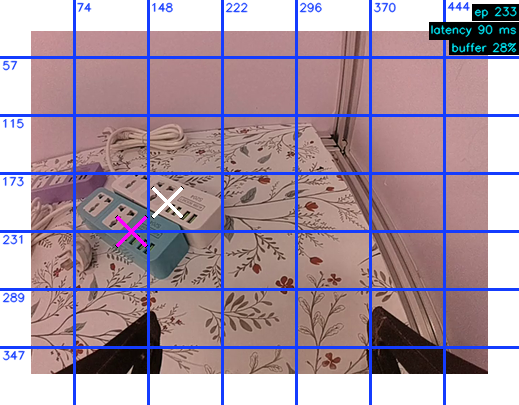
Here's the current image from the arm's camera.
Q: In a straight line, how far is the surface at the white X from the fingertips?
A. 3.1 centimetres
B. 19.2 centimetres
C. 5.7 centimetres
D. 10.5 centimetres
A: B
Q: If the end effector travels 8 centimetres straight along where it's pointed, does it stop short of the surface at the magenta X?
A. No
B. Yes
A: B
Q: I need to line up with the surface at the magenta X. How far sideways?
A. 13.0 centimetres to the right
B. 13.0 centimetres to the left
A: B
